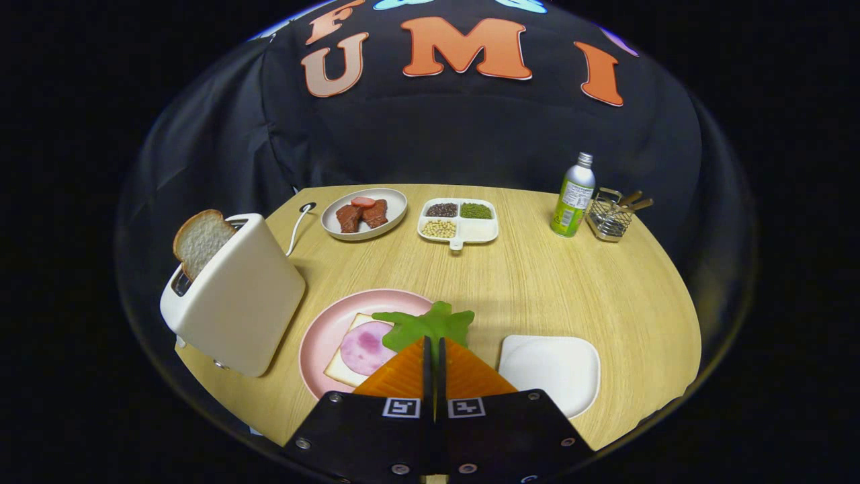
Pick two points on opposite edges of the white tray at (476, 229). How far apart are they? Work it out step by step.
Physical size ≈ 15.6 cm
Edges: (418, 223), (498, 225)
Size in pixels = √((498 − 418)² + (225 − 223)²) = 80 px
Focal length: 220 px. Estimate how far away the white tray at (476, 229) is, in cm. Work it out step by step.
Distance from the camera = focal length × physical size ÷ size in pixels = 220 × 15.6 ÷ 80 = 42.9 cm
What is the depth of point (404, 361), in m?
0.107
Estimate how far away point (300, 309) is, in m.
0.275
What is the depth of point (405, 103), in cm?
51.9
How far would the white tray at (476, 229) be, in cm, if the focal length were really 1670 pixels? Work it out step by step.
Distance from the camera = focal length × physical size ÷ size in pixels = 1670 × 15.6 ÷ 80 = 325.6 cm
